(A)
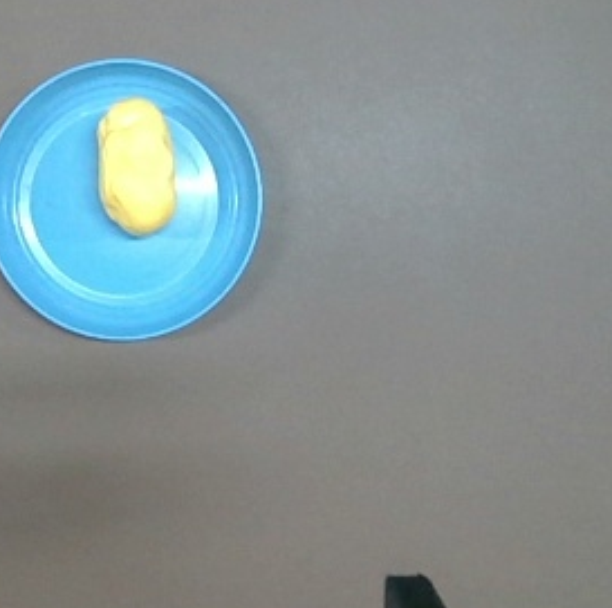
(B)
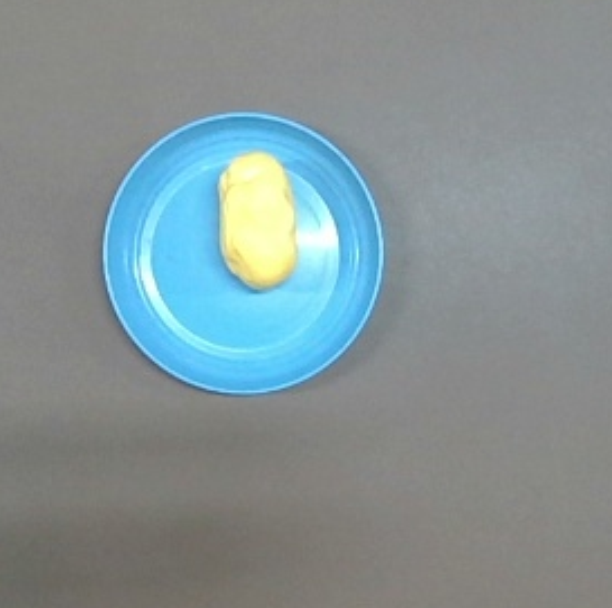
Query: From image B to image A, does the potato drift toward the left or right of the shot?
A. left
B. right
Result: A. left
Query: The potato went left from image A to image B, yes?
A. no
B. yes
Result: A. no
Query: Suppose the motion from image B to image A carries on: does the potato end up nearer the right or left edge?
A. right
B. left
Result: B. left
